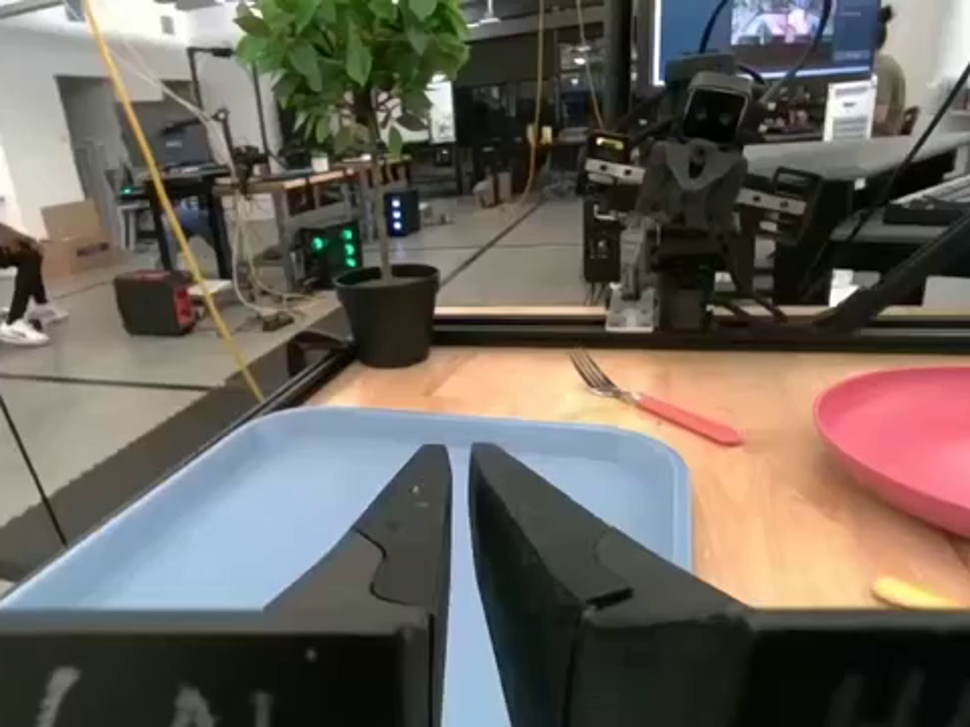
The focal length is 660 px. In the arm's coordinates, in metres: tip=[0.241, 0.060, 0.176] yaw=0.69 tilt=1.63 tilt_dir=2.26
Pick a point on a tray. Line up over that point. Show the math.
Tray: pixel (227, 532)
Where the gripper would land: below the picture
Offset right in the picture ≈ -0.147 m
Offset up in the picture ≈ 0.301 m
Picture right, in the arm's axes = (cos(yaw), sin(yaw)) = (cos(0.69), sin(0.69)) = (0.771, 0.637)
Picture up, in the arm's axes = (-sin(yaw), cos(yaw)) = (-0.637, 0.771)
Move = offset right × picture right + offset up × picture up = -0.147 × (0.771, 0.637) + 0.301 × (-0.637, 0.771) = (-0.305, 0.138) m
Goal = tip + move = (0.241, 0.060) + (-0.305, 0.138) = (-0.064, 0.198) m
Distance to move = √((-0.305)² + 0.138²) = 0.335 m
Already lined up (within 0.02 m)? 0.335 ≥ 0.02, so no
